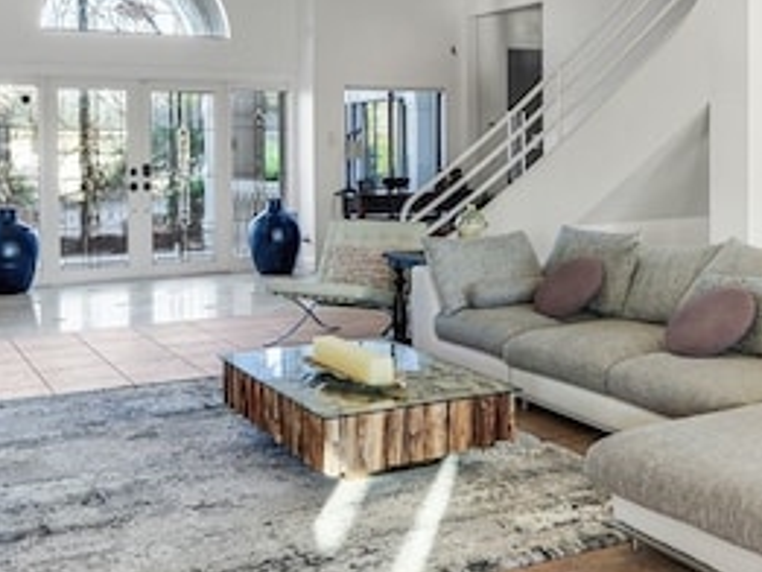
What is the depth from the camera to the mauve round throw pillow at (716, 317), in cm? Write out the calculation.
Edge pixels: (666, 326), (753, 325)
Real size across the view ≈ 35.0 cm
Size in the image = √((753 − 666)² + (326 − 325)²) = 87 px
Focal length ≈ 1090 px
Distance from the camera = focal length × real size / size in the image = 1090 × 35.0 / 87 = 438.5 cm
